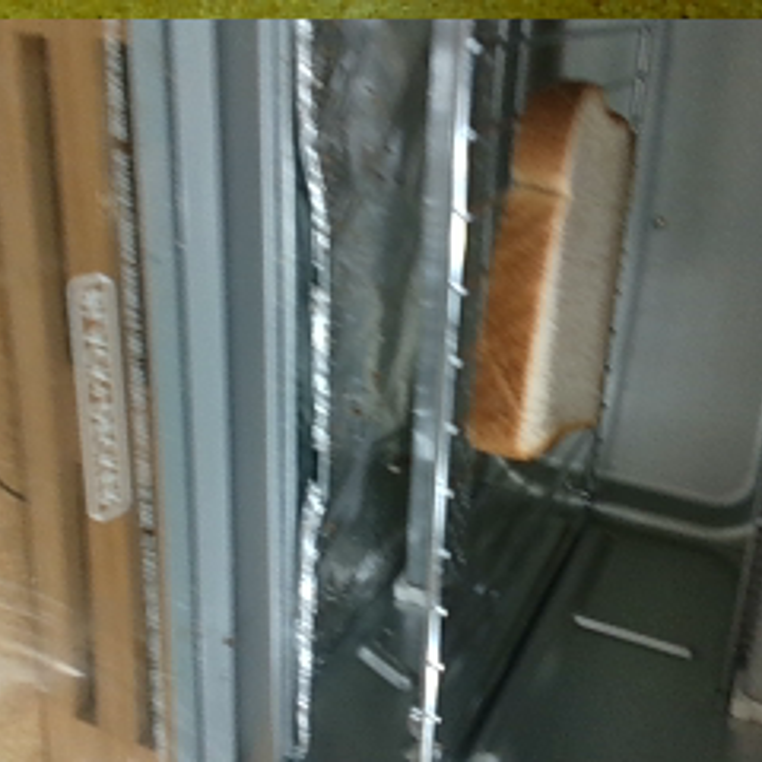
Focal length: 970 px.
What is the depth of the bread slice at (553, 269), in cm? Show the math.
Physical size ≈ 9.7 cm
Edge pixels: (527, 457), (579, 83)
Size in the image = sqrt((579 - 527)^2 + (457 - 83)^2) = 378 px
Distance from the camera = focal length * physical size / size in the image = 970 * 9.7 / 378 = 24.9 cm
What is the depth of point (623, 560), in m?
0.434
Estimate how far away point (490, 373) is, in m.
0.246
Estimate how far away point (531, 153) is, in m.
0.243
